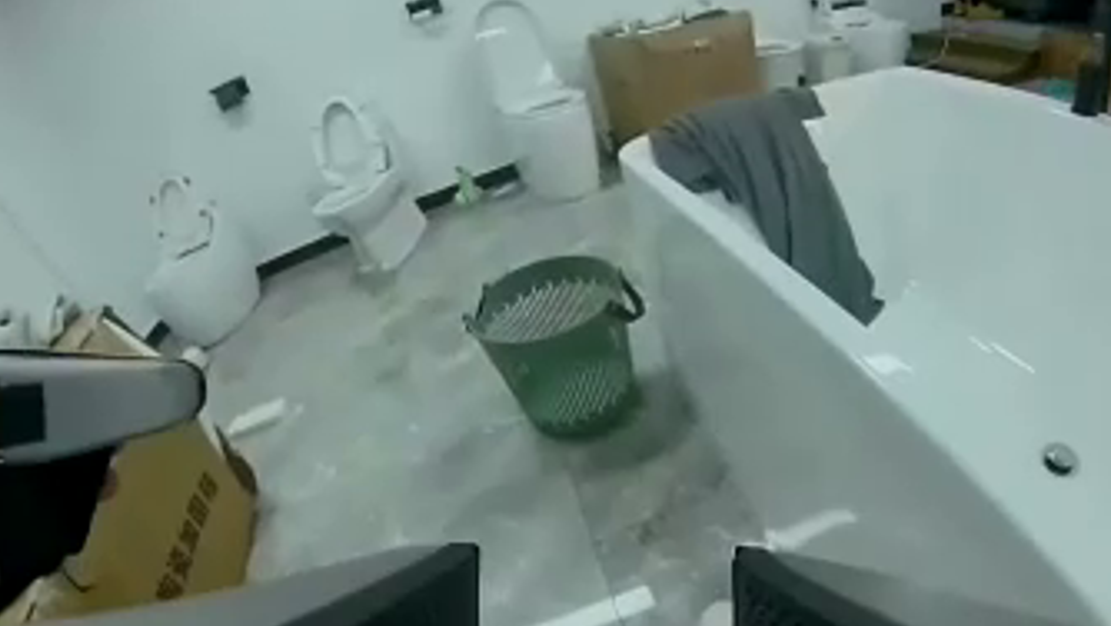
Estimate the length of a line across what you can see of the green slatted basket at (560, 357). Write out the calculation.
True size ~ 43.6 cm
Edge pixels: (521, 267), (625, 417)
Size in pixels = sqrt((625 - 521)**2 + (417 - 267)**2) = 183 px
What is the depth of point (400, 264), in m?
2.22
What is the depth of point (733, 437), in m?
0.82
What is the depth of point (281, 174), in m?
2.41
